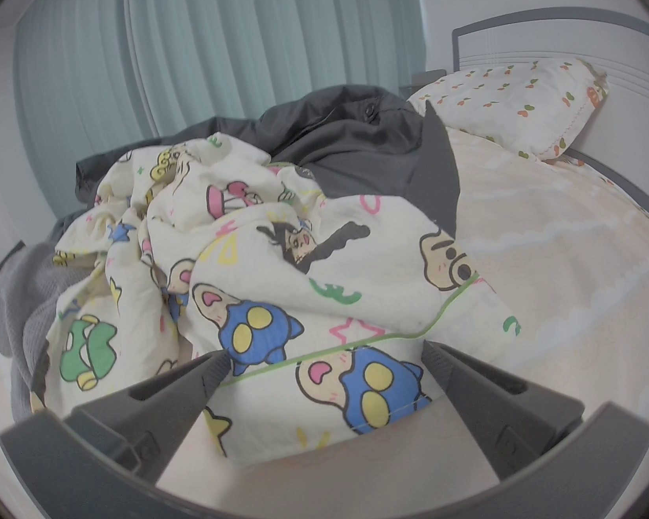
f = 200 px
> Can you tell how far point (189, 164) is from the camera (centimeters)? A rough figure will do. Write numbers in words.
Twelve centimetres.
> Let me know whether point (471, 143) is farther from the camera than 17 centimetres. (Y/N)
Y.
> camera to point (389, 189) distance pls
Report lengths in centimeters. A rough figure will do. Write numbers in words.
Twelve centimetres.
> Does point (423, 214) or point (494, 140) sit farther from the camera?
Point (494, 140).
